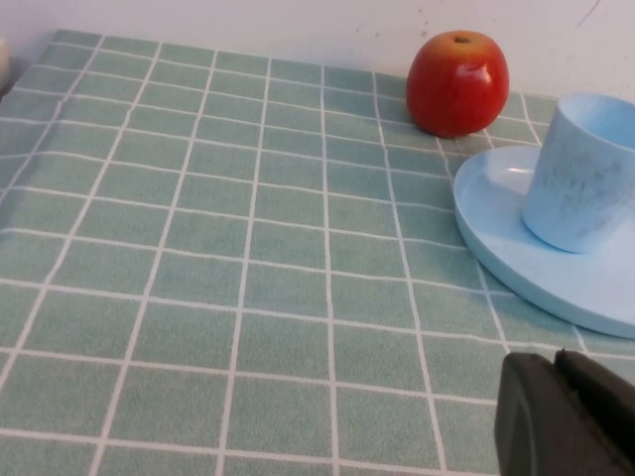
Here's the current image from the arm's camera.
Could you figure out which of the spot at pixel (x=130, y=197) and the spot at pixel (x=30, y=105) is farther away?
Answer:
spot at pixel (x=30, y=105)
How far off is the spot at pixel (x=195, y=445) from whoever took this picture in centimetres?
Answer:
25
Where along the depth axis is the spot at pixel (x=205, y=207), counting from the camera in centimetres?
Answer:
38
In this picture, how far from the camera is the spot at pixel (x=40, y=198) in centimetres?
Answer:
36
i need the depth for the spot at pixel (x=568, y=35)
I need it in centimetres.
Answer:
57
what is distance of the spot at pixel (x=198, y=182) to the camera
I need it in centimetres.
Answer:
40
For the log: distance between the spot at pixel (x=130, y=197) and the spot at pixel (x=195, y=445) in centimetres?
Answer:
17
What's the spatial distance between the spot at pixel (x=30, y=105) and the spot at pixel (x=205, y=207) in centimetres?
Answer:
17
